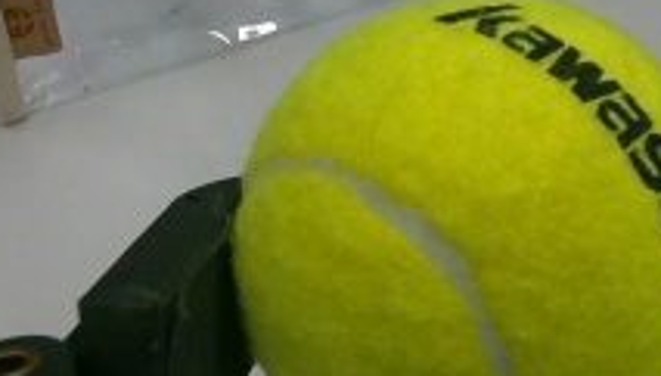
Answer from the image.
sensor-to-small brown tag at x=29, y=20 distance ... 26.3 cm.
Distance (the small brown tag at x=29, y=20, the tennis ball at x=491, y=247) ... 24.5 cm.
Euclidean distance point x=88, y=219 to point x=346, y=156 ... 21.1 cm.
depth of the tennis ball at x=491, y=247 ... 6.4 cm.
